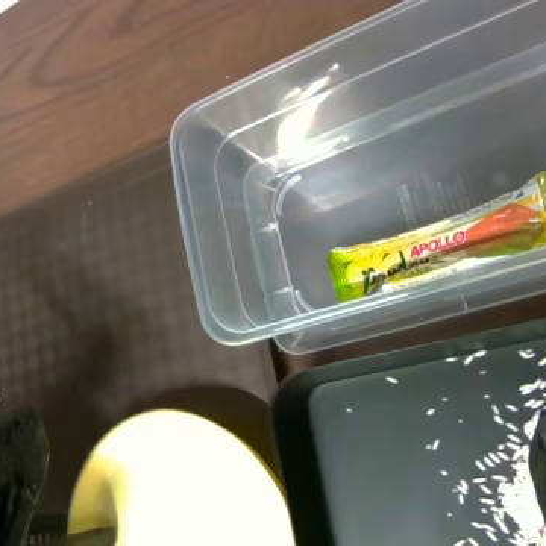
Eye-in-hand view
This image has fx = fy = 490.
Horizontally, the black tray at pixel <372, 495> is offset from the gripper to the right.
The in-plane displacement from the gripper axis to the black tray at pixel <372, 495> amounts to 0.053 meters right and 0.171 meters down.
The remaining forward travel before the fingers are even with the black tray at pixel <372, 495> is 0.139 meters.
